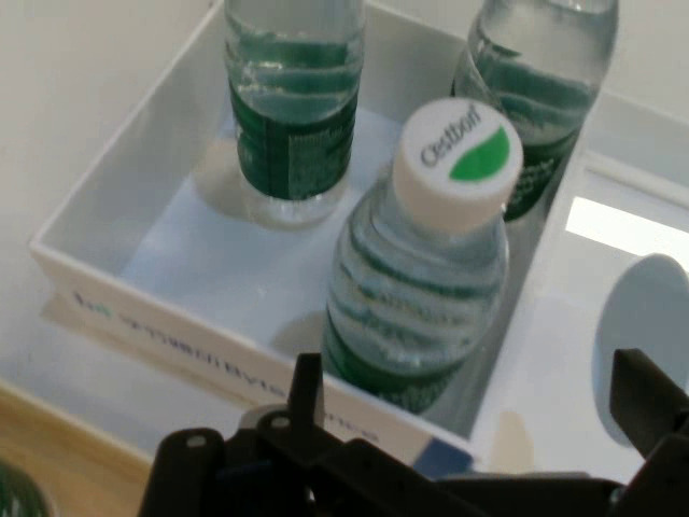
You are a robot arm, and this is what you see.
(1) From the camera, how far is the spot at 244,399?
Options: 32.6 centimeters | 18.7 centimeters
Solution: 32.6 centimeters
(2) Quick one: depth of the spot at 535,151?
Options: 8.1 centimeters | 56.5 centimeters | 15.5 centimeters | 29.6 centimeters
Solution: 29.6 centimeters
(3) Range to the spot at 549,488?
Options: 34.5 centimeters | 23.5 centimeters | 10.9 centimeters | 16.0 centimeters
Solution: 10.9 centimeters
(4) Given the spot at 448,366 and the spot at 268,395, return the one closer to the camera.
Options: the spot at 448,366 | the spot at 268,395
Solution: the spot at 448,366
